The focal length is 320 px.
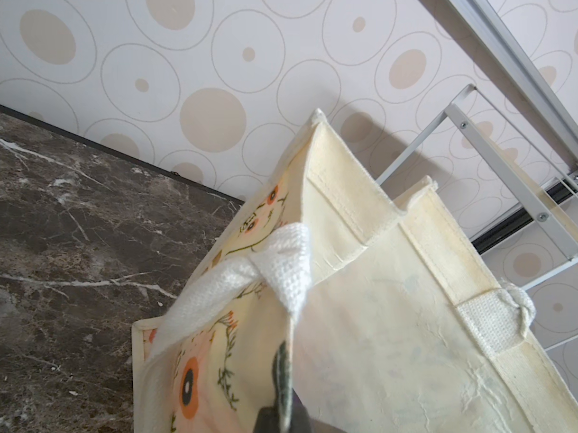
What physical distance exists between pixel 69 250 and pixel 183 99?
25.8 centimetres

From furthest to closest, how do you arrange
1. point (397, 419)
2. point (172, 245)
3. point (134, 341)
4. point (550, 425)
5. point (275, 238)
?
point (172, 245)
point (134, 341)
point (397, 419)
point (550, 425)
point (275, 238)

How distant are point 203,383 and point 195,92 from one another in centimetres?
44.6

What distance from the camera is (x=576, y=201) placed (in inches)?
29.62

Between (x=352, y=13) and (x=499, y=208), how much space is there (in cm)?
61.9

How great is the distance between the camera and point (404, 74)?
532 mm

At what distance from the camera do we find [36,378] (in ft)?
0.864

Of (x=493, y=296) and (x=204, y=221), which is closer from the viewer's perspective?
(x=493, y=296)

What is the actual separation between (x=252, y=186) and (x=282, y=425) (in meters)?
0.562

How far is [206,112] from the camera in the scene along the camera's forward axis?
51.2 cm

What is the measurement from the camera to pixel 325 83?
519mm

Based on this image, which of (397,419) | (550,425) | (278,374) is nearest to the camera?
(278,374)

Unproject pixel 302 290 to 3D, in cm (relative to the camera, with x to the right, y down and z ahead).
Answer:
(0.4, 2.2, 9.9)

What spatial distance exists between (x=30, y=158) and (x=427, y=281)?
46.5cm

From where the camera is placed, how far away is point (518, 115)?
0.622m

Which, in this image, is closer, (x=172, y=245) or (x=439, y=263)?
(x=439, y=263)

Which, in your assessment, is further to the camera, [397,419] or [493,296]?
[397,419]

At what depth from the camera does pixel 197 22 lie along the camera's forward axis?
0.428 meters

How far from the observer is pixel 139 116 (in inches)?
19.41

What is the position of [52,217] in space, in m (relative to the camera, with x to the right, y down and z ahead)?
(-0.275, 0.002, 0.363)

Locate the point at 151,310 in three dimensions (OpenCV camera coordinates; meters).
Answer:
(-0.162, 0.104, 0.366)

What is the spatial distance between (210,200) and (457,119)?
0.376 metres

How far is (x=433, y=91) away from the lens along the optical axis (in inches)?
22.07
